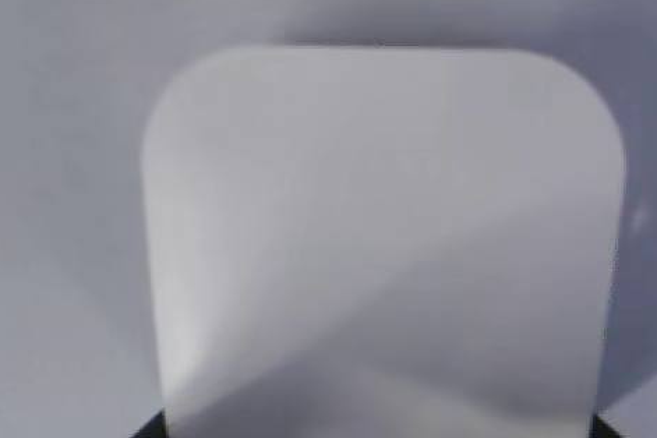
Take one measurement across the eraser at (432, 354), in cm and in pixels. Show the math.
Physical span ≈ 6.3 cm
Edge pixels: (158, 354), (601, 354)
Span in the image = 601 - 158 = 443 px
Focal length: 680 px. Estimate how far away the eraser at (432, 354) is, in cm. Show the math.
Distance from the camera = focal length * physical span / span in the image = 680 * 6.3 / 443 = 9.7 cm
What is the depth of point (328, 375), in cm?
9.9
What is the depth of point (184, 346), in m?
0.097
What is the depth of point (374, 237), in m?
0.092
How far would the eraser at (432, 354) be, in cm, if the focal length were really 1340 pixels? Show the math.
Distance from the camera = focal length * physical span / span in the image = 1340 * 6.3 / 443 = 19.1 cm
